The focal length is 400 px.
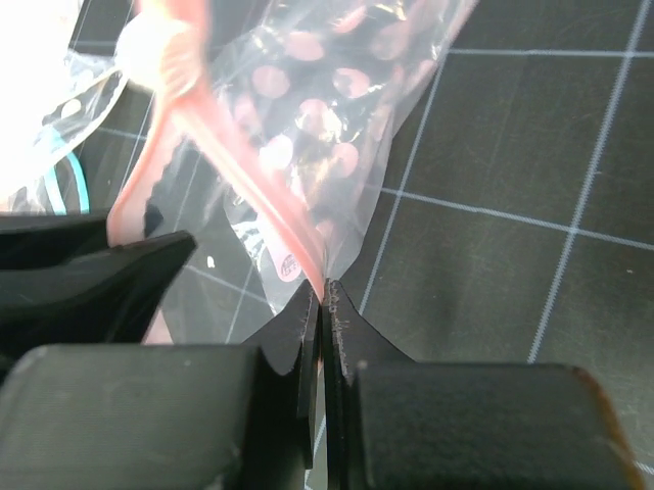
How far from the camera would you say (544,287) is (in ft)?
0.75

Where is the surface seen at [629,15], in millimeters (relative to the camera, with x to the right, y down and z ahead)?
(177, -134, 233)

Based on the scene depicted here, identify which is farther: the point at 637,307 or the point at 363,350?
the point at 637,307

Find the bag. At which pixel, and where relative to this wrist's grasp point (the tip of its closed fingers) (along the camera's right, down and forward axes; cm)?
(328,92), offset (0.3, -13.9, 16.8)

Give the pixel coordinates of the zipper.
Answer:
(245, 174)

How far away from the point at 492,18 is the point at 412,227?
15.3 cm

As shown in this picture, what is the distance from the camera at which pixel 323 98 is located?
12.53 inches

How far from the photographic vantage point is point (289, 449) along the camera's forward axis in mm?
62

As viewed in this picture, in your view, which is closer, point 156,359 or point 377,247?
point 156,359

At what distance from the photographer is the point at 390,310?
27.0 cm

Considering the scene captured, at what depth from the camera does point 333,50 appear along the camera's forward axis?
32.0cm

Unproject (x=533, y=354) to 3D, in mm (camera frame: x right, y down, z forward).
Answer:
(117, 63, 226)

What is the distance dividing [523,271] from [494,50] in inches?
5.90

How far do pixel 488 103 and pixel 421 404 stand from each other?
0.895ft

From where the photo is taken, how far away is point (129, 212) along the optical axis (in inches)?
7.28

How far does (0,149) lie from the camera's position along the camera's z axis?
0.50 m

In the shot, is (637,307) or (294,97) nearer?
(637,307)

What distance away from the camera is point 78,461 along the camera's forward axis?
0.03 meters

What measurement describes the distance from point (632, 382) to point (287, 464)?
217 millimetres
